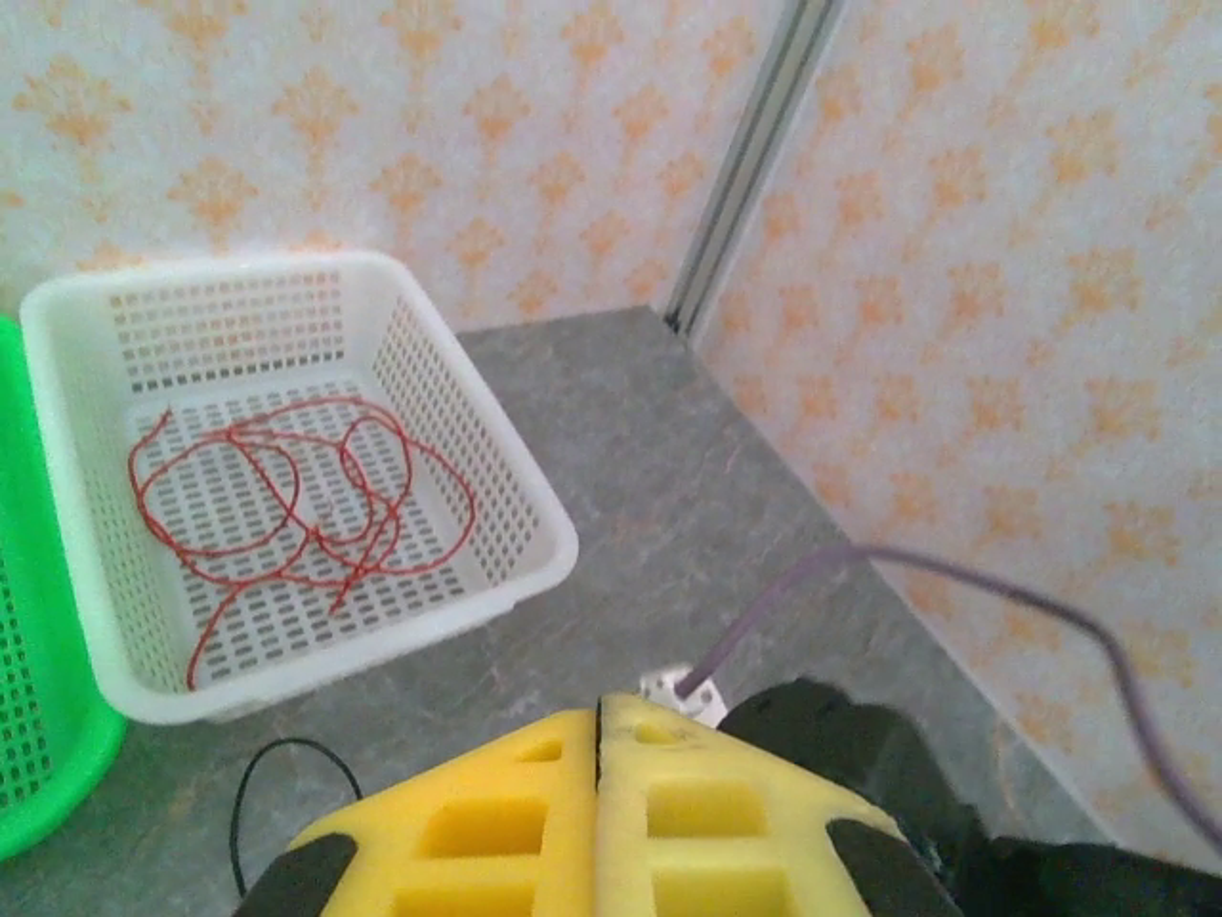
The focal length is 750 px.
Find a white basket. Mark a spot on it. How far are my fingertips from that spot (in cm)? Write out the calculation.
Where the fingertips would meet: at (611, 738), depth ≈ 9.4 cm
White basket: at (218, 342), depth ≈ 58.8 cm
Ahead = object depth - fingertip depth = 58.8 - 9.4 = 49.4 cm
Right of the fingertips ≈ -30.3 cm
Down from the fingertips ≈ -12.7 cm
Total distance = √(ahead² + right² + down²) = √(49.4² + (-30.3)² + (-12.7)²) = 59.3 cm
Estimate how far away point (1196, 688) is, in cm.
54.2
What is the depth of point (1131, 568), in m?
0.56
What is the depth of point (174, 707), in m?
0.35
